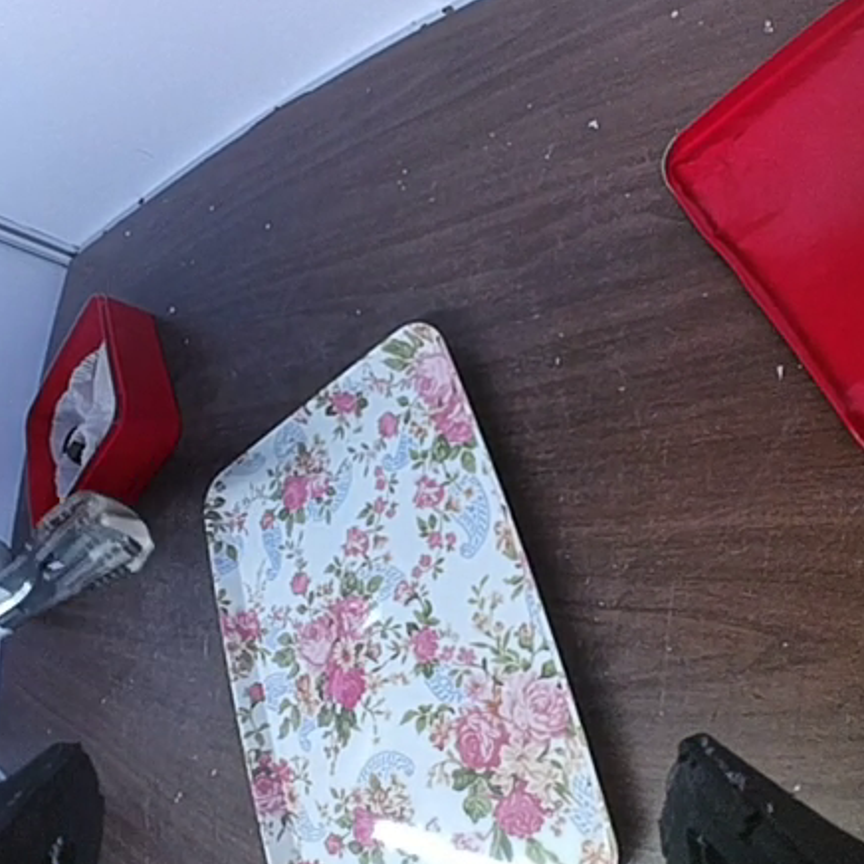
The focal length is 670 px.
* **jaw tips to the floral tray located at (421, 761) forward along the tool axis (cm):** 14.7
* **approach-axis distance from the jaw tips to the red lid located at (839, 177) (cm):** 18.8
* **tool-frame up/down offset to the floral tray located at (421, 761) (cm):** down: 18.0
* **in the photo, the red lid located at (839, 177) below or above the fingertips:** above
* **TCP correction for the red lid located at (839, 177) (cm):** right: 19.8, up: 9.6
